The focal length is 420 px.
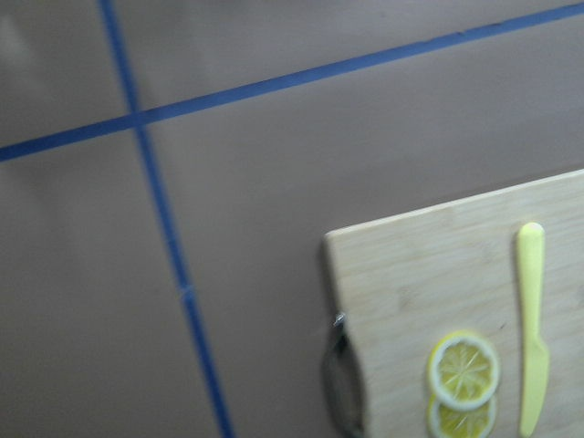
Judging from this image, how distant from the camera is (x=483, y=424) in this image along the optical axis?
0.342 m

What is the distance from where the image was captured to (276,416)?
345 millimetres

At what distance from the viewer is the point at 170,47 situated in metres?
0.328

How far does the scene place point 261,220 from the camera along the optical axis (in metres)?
0.339

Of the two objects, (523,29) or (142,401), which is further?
(523,29)

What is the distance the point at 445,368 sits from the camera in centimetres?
33.6

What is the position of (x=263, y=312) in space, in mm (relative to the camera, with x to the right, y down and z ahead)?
(-23, 73, 341)

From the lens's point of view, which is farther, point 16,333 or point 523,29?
point 523,29

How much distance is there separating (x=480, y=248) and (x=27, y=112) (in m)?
0.367

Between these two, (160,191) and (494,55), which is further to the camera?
(494,55)

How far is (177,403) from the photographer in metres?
0.336

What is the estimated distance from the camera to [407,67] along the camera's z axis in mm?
349

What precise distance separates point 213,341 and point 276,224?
10.6 cm

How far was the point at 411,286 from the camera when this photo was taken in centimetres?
33.8

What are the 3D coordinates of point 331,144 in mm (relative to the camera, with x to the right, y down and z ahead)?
(32, -62, 344)

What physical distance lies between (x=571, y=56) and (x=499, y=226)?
6.49 inches

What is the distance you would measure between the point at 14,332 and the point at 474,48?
43.2 centimetres

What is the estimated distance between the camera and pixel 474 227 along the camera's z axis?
0.343 m

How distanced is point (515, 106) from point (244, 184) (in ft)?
0.782

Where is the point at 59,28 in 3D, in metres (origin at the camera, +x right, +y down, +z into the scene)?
(-0.175, -0.145, 0.318)
